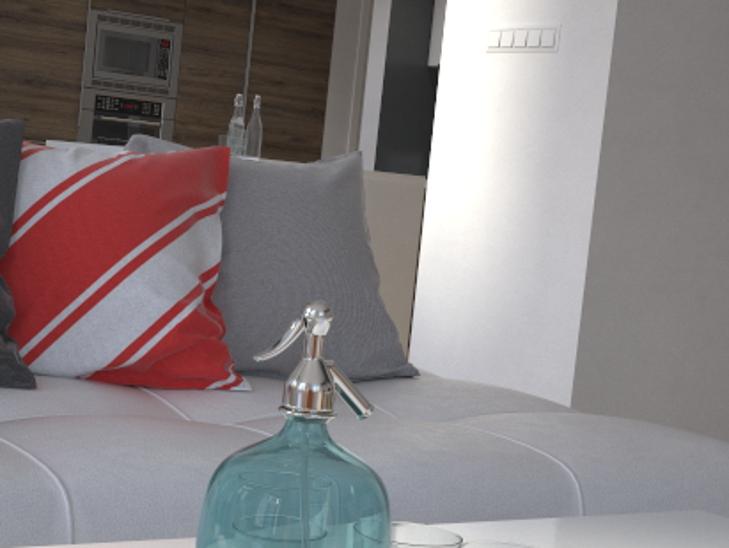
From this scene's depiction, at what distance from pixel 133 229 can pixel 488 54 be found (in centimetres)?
248

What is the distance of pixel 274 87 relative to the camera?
944 cm

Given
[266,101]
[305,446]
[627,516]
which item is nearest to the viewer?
[305,446]

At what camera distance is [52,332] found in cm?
246

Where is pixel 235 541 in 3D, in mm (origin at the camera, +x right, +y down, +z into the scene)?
(-83, 171, 997)

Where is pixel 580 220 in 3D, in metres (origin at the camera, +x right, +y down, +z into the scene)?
(0.61, -0.15, 4.48)

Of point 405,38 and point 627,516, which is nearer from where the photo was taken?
point 627,516

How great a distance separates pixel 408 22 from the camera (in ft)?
27.2

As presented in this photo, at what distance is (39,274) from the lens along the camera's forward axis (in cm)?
247

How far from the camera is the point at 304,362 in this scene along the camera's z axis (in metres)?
1.04

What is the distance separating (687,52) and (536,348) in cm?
96

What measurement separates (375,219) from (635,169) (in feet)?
5.99

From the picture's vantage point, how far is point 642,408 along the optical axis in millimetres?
4646

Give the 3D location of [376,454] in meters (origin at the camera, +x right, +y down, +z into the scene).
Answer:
(0.02, 0.25, 2.17)

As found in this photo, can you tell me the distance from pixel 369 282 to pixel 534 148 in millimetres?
1857

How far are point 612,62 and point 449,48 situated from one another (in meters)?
0.71

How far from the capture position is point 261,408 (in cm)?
249

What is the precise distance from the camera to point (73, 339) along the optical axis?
97.2 inches

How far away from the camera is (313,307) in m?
1.03

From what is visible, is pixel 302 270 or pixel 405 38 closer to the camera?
pixel 302 270

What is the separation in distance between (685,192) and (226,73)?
499 centimetres

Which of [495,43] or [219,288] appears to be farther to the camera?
[495,43]

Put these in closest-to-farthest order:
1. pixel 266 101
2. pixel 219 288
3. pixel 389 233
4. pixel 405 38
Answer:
pixel 219 288 → pixel 389 233 → pixel 405 38 → pixel 266 101
